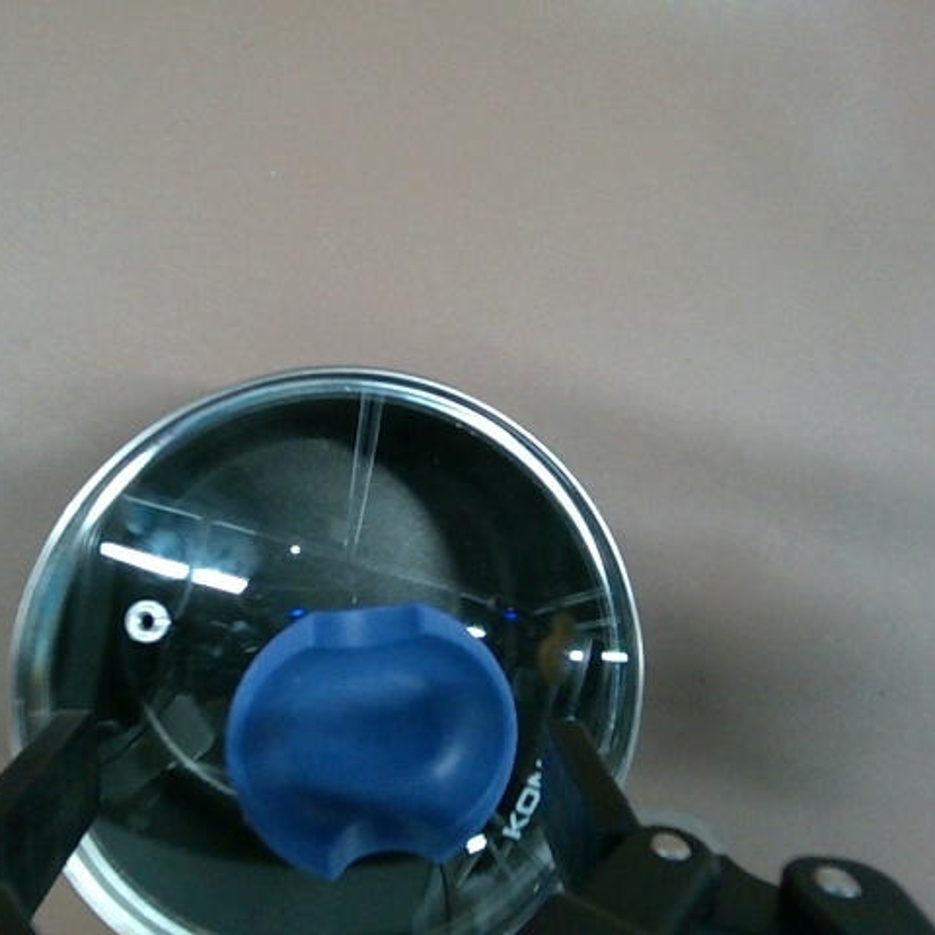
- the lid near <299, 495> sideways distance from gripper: 0.6 inches left
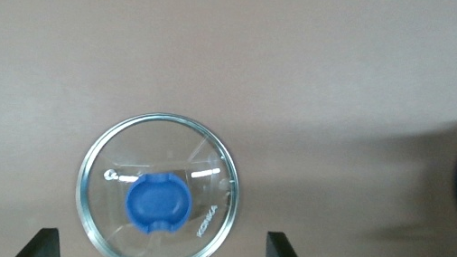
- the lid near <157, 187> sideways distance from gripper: 0.6 inches left
